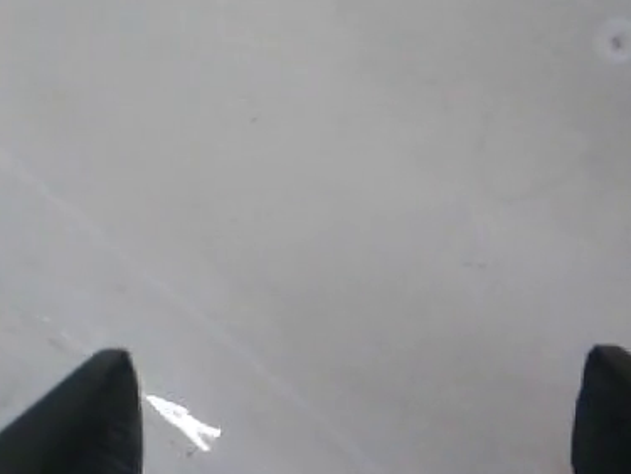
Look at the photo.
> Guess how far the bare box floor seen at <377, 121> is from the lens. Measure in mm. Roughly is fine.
about 166 millimetres
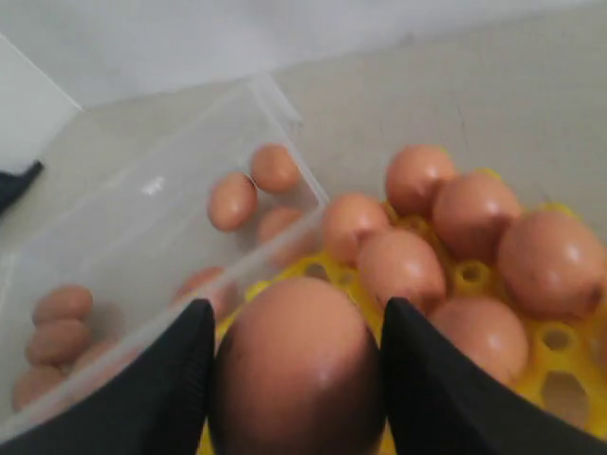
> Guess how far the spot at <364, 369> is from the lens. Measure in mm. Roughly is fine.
about 103 millimetres
